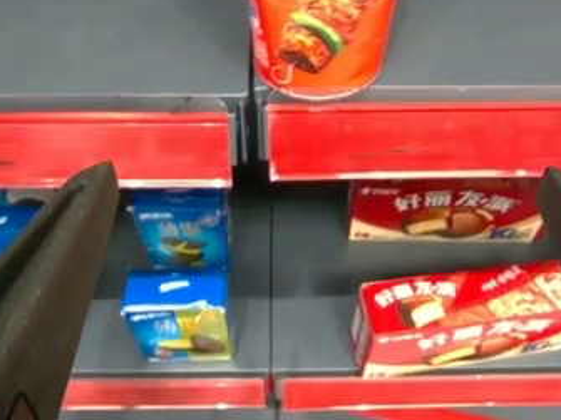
Input: camera to the spot at pixel (146, 320) distance pls
(in mm)
Output: 520 millimetres
Input: What is the depth value of the spot at pixel (54, 89) in mm?
Output: 279 millimetres
Input: Say which is nearer to the lens: the spot at pixel (444, 39) or the spot at pixel (375, 226).
Output: the spot at pixel (444, 39)
Input: Next: the spot at pixel (223, 169) or the spot at pixel (402, 372), which is closer to the camera?
Output: the spot at pixel (223, 169)
Input: How far off is the spot at pixel (451, 4) from whoever took this picture in mm?
Output: 309 millimetres
